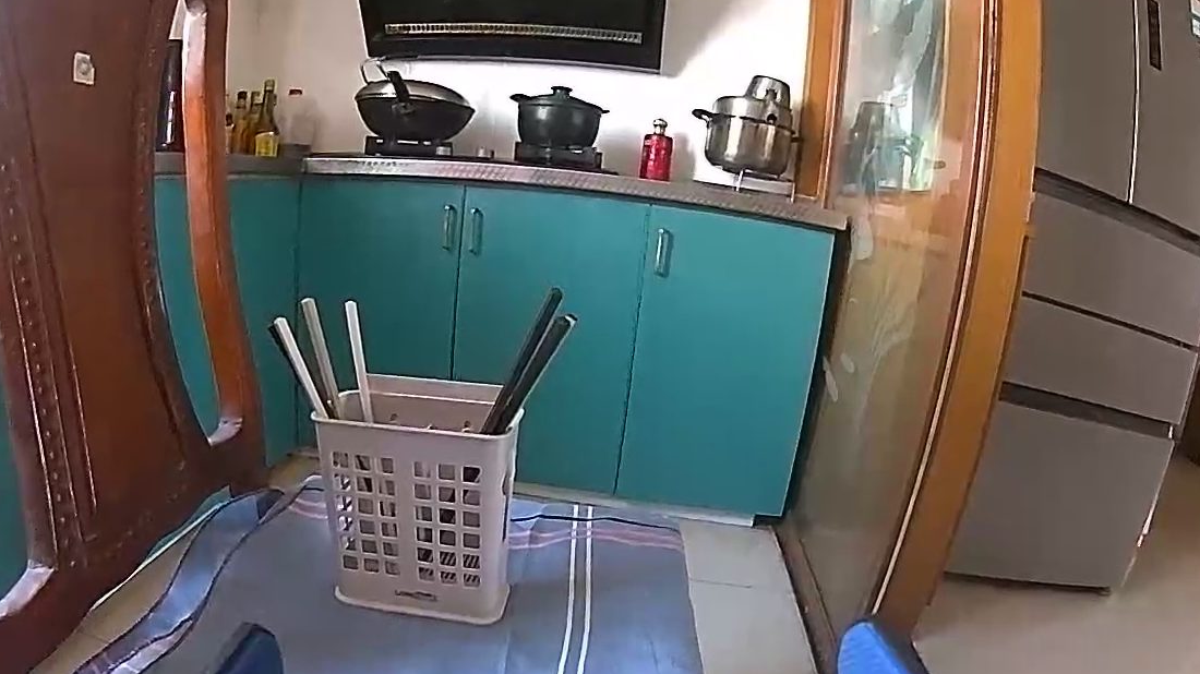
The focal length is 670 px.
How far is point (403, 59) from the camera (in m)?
1.79
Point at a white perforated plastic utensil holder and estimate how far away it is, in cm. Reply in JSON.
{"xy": [420, 492], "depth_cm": 46.7}
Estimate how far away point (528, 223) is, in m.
1.46
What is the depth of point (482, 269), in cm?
151.1
